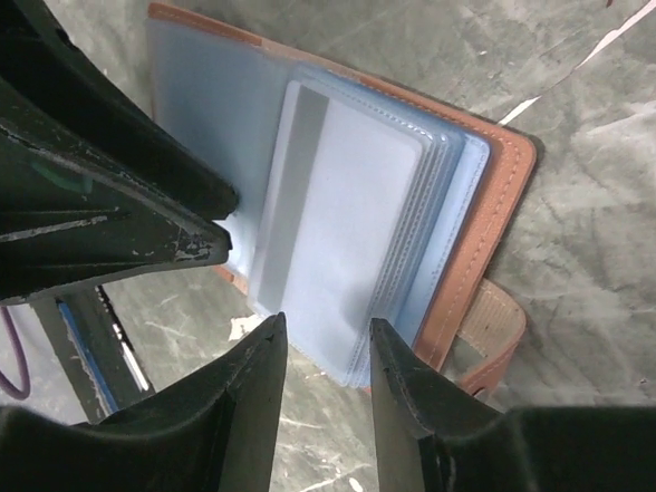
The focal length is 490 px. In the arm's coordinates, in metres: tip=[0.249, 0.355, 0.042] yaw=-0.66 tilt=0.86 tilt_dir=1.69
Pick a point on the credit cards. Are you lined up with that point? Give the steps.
Credit cards: pixel (354, 212)
Spot straight below the gripper: (355, 312)
Gap right in the picture ≈ 0.000 m
Gap up in the picture ≈ 0.033 m
Picture right, in the arm's axes = (cos(yaw), sin(yaw)) = (cos(-0.66), sin(-0.66)) = (0.790, -0.613)
Picture up, in the arm's axes = (-sin(yaw), cos(yaw)) = (0.613, 0.790)
Move = gap right × picture right + gap up × picture up = 0.000 × (0.790, -0.613) + 0.033 × (0.613, 0.790) = (0.020, 0.026) m
Target = tip + move = (0.249, 0.355) + (0.020, 0.026) = (0.269, 0.381) m
Distance to move = √(0.020² + 0.026²) = 0.033 m
Lined up (within 0.02 m)? 0.033 ≥ 0.02, so no
